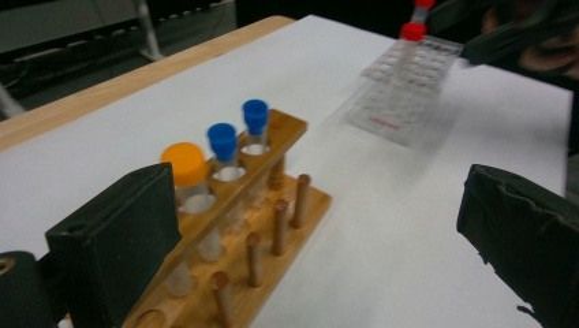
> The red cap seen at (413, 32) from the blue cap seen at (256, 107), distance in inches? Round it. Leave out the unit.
8
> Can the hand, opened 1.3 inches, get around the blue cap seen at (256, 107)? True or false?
true
